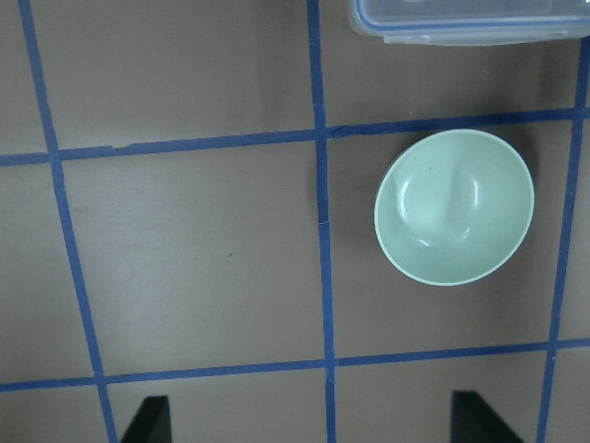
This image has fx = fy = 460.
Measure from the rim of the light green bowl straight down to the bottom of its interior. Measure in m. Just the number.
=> 0.053
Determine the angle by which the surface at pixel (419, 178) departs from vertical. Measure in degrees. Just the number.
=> 86
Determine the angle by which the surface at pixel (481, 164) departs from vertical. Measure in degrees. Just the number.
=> 33
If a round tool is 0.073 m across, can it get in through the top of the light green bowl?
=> yes
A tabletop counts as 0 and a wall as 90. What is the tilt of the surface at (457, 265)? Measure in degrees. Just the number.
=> 71
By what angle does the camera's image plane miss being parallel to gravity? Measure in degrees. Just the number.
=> 74
